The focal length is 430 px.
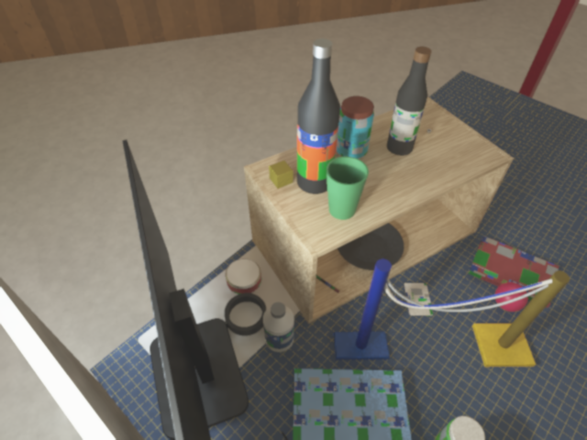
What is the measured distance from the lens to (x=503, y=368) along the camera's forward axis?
2.972ft

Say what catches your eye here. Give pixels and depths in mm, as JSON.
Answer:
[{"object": "jar", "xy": [355, 126], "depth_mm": 873}, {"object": "card", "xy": [419, 296], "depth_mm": 1017}]

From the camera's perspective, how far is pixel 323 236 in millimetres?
805

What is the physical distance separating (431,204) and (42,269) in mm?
1864

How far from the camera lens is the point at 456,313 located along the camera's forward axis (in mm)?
990

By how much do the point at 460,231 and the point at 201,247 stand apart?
4.570 feet

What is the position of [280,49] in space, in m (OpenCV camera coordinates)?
(-0.108, -1.388, 3.495)

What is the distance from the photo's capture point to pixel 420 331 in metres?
0.960

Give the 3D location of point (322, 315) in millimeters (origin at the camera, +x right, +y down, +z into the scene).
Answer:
(66, 220, 982)

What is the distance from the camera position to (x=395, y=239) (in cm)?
109.7

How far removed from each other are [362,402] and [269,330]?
8.87 inches

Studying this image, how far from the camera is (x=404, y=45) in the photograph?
139.81 inches

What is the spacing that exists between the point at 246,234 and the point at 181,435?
5.964 feet

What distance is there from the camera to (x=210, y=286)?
40.63 inches

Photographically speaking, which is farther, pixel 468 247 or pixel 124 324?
pixel 124 324

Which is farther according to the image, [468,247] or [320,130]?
[468,247]

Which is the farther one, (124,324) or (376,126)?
(124,324)

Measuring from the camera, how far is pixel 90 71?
3.276m
